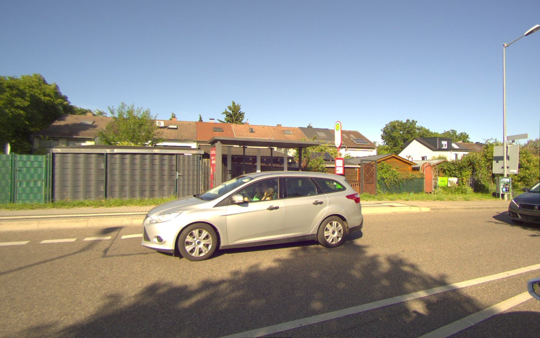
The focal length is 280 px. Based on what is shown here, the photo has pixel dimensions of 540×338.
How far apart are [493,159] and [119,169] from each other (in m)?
20.4

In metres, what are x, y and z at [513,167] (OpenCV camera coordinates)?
(14.00, -0.19, 16.08)

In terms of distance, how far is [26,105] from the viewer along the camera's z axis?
96.9 feet

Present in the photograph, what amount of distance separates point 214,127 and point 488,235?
33.4 meters

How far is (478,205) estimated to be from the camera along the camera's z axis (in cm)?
1226

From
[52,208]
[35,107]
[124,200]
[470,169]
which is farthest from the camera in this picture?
[35,107]

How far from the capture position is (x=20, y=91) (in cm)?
2987

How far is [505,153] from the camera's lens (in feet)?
54.0

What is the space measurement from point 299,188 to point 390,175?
11961 millimetres

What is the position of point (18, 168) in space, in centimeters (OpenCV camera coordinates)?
(-839, -9, 915)

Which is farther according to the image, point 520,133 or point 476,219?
point 520,133

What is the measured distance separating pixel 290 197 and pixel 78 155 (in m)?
8.74

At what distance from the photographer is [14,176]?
9.10m

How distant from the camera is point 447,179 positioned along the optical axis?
1872cm

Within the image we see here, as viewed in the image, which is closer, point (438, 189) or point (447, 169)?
point (438, 189)

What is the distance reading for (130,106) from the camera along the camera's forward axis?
75.8ft

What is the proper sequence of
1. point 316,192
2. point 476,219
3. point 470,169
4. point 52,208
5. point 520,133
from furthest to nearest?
1. point 470,169
2. point 520,133
3. point 476,219
4. point 52,208
5. point 316,192

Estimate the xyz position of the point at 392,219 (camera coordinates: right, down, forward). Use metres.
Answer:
(3.63, 1.41, 8.36)

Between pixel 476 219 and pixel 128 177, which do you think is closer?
pixel 476 219

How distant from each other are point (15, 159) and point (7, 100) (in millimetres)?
27360

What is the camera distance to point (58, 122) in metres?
30.5

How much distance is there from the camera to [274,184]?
5.54m

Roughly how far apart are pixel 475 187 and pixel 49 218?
2478cm
